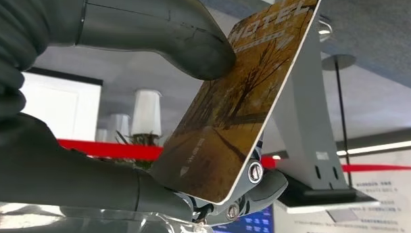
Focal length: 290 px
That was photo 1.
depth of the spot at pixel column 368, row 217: 4.46 metres
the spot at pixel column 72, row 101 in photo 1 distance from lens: 2.43 metres
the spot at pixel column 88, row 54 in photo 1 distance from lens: 2.09 metres
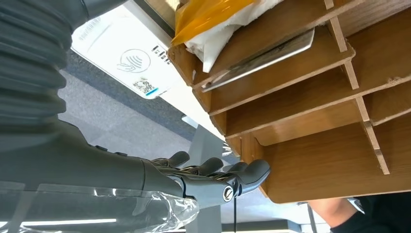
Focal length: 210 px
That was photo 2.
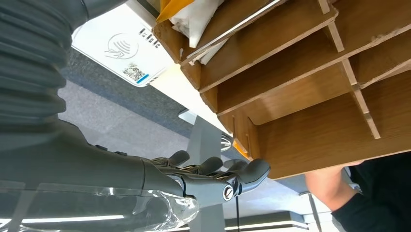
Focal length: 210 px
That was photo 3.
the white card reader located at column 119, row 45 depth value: 0.20 metres
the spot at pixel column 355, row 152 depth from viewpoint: 0.16 metres
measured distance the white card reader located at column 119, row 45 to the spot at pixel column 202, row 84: 0.10 metres
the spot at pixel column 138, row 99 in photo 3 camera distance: 1.47 metres
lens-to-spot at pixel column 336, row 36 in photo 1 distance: 1.85 metres
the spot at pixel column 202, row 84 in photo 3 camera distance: 0.17 metres
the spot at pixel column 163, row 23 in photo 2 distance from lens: 0.19 metres
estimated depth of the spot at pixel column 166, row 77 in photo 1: 2.48 metres
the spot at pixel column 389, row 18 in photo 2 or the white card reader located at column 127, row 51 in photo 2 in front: the spot at pixel column 389, row 18 in photo 2
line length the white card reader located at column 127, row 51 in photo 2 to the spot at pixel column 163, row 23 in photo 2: 0.04 metres
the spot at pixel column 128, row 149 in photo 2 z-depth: 2.13 metres
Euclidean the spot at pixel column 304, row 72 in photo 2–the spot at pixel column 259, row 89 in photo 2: 0.03 metres
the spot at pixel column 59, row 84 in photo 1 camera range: 2.39 metres
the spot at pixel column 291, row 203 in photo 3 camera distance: 4.08 metres
